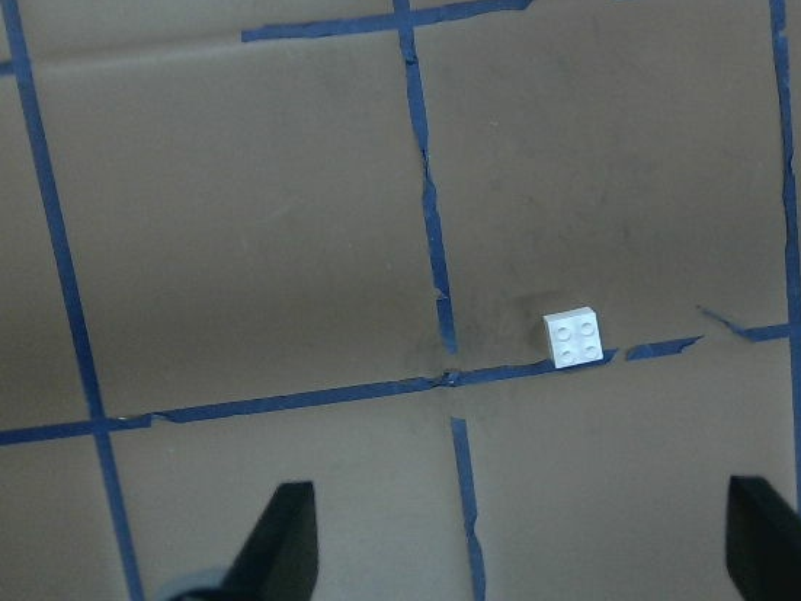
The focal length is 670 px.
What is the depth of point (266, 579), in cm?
10.9
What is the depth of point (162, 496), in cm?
45.9
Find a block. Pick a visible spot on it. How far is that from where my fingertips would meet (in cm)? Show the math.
Where the fingertips would meet: at (519, 500), depth ≈ 16.0 cm
Block: at (573, 332), depth ≈ 43.6 cm
Forward = object depth − fingertip depth = 43.6 − 16.0 = 27.6 cm
Right of the fingertips ≈ 5.4 cm
Down from the fingertips ≈ -0.5 cm
Total distance = √(forward² + right² + down²) = √(27.6² + 5.4² + (-0.5)²) = 28.1 cm
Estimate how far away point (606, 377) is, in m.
0.462
